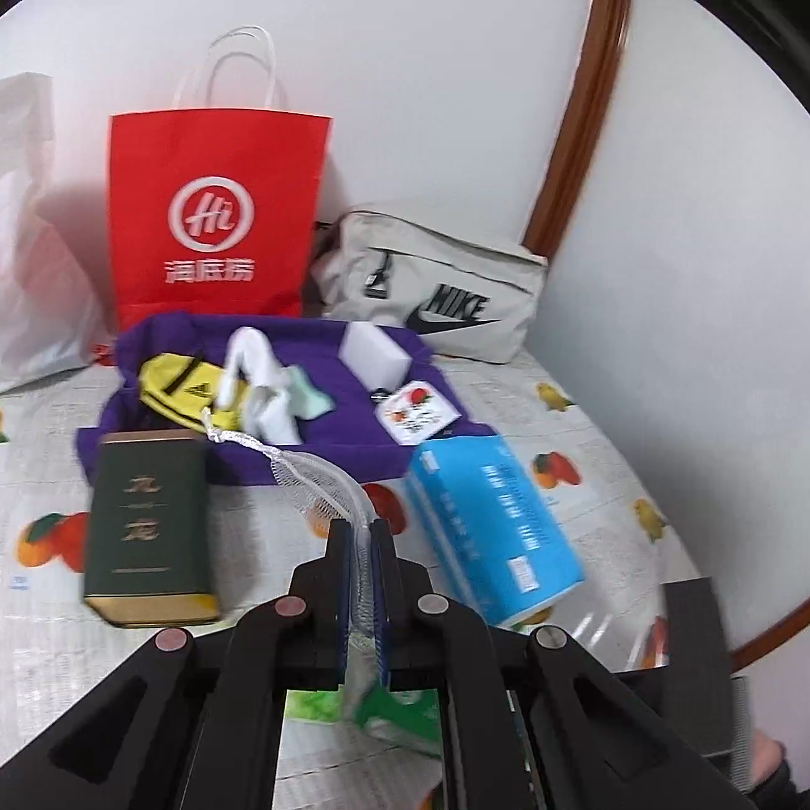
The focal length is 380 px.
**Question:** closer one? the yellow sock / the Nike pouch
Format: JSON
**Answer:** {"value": "yellow sock"}

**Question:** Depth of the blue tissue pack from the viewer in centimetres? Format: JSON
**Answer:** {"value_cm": 25.3}

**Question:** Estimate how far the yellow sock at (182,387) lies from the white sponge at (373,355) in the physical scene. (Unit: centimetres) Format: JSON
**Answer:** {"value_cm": 19.9}

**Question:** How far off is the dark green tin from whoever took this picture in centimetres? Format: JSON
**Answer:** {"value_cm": 18.9}

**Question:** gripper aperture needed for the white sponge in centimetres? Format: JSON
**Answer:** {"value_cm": 5.9}

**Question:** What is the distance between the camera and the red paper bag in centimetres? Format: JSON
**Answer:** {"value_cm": 32.4}

